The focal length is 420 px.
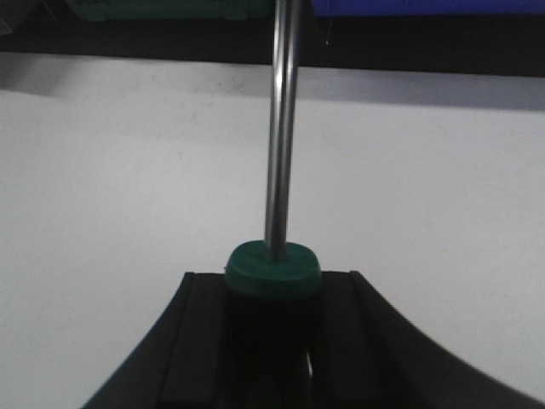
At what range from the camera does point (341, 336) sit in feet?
0.270

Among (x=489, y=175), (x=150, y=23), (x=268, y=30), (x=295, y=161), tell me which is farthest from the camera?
(x=150, y=23)

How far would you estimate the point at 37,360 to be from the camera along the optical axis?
1.486ft

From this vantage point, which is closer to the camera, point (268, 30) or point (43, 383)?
point (43, 383)

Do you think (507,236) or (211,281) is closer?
(211,281)

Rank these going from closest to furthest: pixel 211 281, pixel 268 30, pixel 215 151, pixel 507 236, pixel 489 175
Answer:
pixel 211 281, pixel 507 236, pixel 489 175, pixel 215 151, pixel 268 30

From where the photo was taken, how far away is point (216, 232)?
1.634 ft

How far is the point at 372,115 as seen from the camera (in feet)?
1.801

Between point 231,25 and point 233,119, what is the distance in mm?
166

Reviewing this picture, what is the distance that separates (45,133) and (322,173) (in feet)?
1.445

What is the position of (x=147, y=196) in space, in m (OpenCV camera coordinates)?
(-0.160, 0.008, 0.549)

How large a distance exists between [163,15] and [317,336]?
695mm

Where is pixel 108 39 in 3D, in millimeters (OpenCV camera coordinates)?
(-278, -257, 727)

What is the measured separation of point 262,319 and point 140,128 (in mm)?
578

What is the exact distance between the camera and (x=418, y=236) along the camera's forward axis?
1.460ft

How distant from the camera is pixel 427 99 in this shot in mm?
545

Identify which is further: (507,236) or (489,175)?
(489,175)

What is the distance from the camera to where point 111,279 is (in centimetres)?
48.9

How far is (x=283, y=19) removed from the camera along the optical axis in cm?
10.4

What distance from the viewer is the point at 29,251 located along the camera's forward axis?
53.6 cm

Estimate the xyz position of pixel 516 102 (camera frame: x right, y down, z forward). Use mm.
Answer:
(293, -106, 514)

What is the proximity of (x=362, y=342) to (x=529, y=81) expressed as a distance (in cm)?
56.2

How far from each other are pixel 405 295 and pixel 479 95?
280 mm
